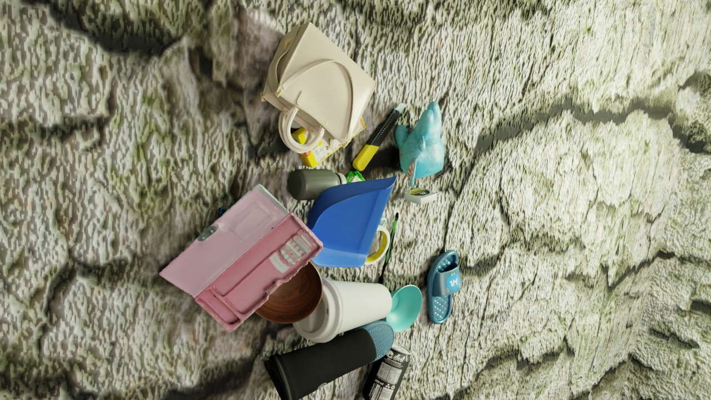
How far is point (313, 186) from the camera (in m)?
0.957
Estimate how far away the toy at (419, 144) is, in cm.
110.8
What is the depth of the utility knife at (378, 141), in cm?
108.7
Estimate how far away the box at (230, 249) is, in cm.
89.0
